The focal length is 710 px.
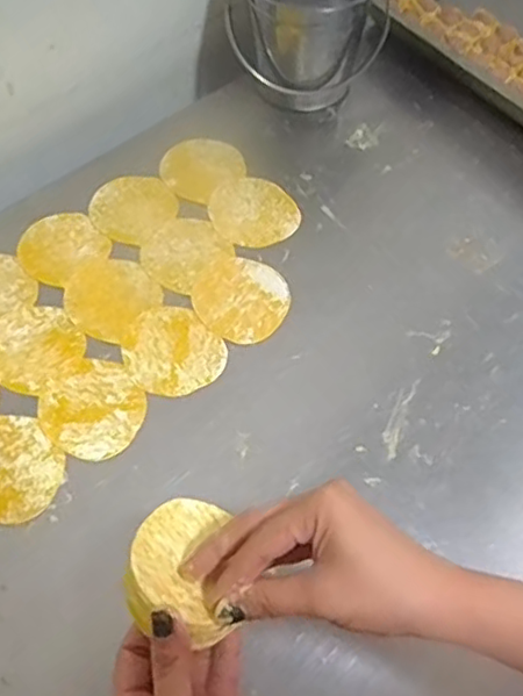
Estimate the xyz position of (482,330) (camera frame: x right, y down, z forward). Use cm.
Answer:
(19.0, -1.5, 60.6)

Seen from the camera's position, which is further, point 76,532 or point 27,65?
point 27,65

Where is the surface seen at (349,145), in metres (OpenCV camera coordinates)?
(0.090, -0.206, 0.714)

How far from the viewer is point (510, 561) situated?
514mm

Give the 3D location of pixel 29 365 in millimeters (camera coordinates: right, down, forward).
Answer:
(-190, 14, 588)

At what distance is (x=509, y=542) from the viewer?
20.43 inches

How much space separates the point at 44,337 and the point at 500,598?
415 millimetres

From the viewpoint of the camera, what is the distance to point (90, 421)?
0.566 m

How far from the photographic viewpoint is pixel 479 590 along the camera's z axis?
0.335 metres

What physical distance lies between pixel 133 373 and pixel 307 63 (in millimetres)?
350

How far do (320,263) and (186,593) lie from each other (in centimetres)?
34.1

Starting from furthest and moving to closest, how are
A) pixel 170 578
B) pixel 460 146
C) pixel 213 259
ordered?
pixel 460 146 > pixel 213 259 > pixel 170 578

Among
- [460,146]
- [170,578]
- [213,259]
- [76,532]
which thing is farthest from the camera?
[460,146]

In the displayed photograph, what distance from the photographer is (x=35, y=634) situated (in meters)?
0.492

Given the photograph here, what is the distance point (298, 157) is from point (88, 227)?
218mm

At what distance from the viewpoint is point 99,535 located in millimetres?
524

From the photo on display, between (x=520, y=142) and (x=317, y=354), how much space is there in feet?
1.076

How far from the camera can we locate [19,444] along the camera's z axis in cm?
55.5

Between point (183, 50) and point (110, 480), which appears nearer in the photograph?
point (110, 480)

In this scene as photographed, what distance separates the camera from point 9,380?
580mm

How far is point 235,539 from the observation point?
0.378 m

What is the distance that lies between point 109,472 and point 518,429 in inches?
12.65

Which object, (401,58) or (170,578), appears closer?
(170,578)
